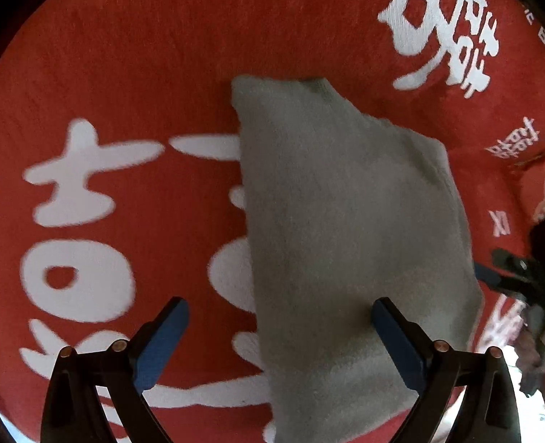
[request] Work out how far the grey knit garment at [350, 248] is from the camera's viewpoint.
A. 11.7cm
B. 5.1cm
C. 7.7cm
[reply] A. 11.7cm
[request] Can you tell how far the red cloth at [134, 78] is from the camera?
A. 38.3cm
B. 12.4cm
C. 21.8cm
[reply] B. 12.4cm
[request] please estimate depth for the spot at pixel [433, 215]
A. 14.1cm
B. 6.6cm
[reply] A. 14.1cm
[request] Between the spot at pixel [178, 123] and the spot at pixel [371, 320], which is at greater depth?
A. the spot at pixel [371, 320]
B. the spot at pixel [178, 123]
[reply] B. the spot at pixel [178, 123]
